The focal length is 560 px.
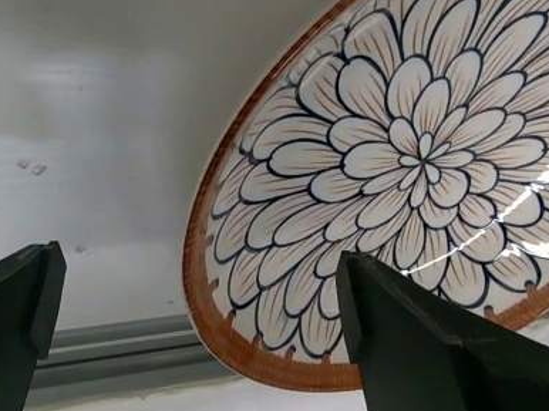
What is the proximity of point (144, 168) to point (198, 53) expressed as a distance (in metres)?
0.044

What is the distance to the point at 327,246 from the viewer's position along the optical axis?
0.764 ft

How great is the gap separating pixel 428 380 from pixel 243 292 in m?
0.122

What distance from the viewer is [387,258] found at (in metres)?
0.252

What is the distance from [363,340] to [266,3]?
9.8 centimetres

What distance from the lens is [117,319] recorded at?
0.231 meters

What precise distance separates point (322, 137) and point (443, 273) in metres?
0.111

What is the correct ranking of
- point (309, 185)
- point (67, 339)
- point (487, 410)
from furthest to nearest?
point (67, 339) > point (309, 185) > point (487, 410)

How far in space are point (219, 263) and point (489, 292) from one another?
14.4 cm

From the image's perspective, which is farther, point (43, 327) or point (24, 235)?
point (24, 235)

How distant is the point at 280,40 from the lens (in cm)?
17.3

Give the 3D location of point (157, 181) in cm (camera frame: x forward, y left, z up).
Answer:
(19.1, 4.1, 0.8)

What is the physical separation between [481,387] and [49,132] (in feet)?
0.450

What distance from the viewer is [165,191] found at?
19.5 cm

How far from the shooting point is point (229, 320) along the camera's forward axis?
205 millimetres

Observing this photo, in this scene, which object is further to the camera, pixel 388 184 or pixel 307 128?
pixel 388 184

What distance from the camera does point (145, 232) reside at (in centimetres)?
20.4

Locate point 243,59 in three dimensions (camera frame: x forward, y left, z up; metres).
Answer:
(0.172, 0.010, 0.045)

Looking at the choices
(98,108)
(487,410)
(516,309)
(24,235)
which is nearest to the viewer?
(487,410)

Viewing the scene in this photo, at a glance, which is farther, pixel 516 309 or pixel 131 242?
pixel 516 309

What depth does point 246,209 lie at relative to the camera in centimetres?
19.5

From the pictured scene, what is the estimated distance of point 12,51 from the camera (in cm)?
14.4

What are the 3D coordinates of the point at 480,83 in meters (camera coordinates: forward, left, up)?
(0.205, -0.072, 0.043)
